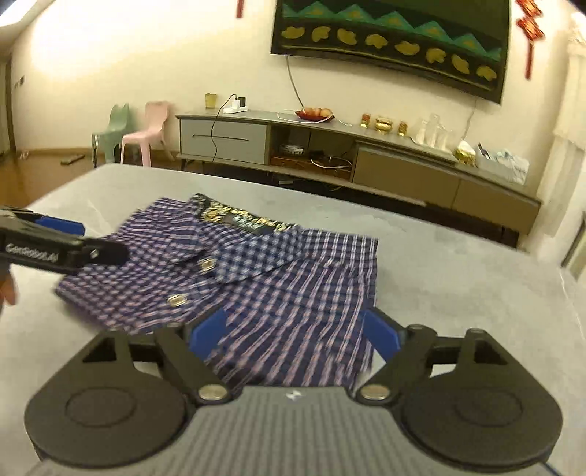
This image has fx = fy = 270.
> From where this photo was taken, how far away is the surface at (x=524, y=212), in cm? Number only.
121.0
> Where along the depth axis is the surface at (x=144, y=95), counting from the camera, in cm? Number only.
176.7
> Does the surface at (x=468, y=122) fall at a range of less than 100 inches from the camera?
Yes.
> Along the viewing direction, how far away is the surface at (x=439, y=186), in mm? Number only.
1317
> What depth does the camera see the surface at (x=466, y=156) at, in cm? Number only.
136.7
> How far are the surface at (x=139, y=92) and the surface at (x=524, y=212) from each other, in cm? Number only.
300.6
